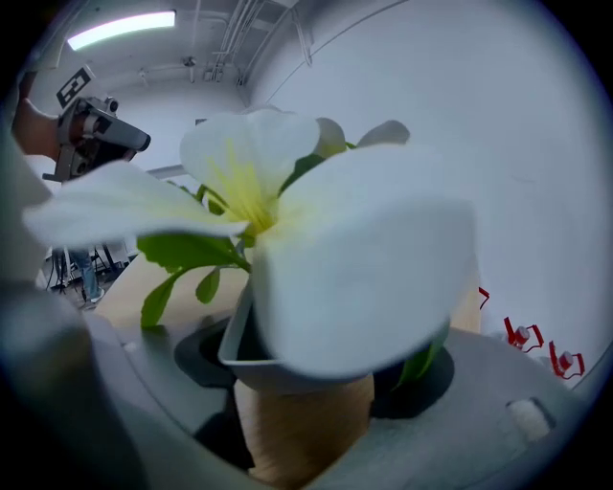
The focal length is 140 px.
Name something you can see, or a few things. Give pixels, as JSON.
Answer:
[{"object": "tan pot", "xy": [280, 377]}, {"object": "big white bloom", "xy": [315, 250]}]

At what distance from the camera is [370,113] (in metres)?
0.603

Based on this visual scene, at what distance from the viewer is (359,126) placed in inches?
26.85
